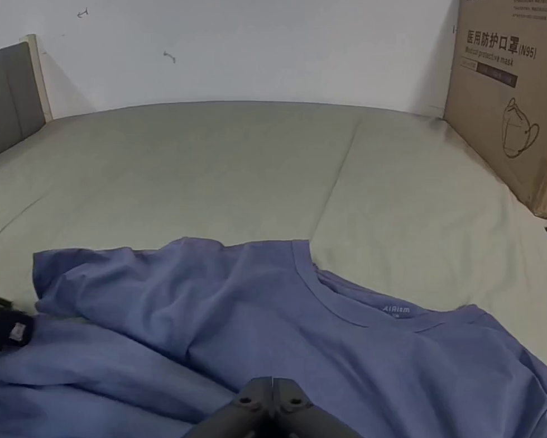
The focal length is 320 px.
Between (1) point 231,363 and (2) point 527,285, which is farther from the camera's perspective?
(2) point 527,285

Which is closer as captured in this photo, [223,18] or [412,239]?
[412,239]

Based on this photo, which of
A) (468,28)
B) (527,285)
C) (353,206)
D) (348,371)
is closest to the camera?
(348,371)

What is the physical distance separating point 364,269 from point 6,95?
49.38 inches

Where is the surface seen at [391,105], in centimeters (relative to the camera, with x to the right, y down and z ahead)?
(38.4, -37.5, 96.1)

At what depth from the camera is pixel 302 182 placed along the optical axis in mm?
501

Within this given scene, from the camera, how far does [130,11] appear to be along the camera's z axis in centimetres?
86.5

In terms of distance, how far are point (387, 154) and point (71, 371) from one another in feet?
2.062

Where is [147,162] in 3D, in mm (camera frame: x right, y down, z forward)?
(-247, -115, 589)

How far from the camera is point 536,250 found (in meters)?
0.369

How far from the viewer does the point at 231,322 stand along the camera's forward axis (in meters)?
0.240

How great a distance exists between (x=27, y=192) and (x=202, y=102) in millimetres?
631

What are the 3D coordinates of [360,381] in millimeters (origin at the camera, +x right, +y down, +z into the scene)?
(63, 116, 203)

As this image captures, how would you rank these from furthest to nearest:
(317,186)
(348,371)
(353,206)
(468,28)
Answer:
(468,28), (317,186), (353,206), (348,371)

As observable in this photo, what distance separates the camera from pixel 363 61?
35.45 inches

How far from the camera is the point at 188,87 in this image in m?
1.005

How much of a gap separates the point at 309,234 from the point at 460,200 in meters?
0.287

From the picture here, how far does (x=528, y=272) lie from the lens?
33.0cm

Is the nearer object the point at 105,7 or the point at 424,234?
the point at 424,234

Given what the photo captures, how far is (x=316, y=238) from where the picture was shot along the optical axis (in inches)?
15.09

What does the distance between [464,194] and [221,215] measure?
0.413 meters

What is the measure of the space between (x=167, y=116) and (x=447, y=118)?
34.39 inches

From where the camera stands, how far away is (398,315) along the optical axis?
0.268m
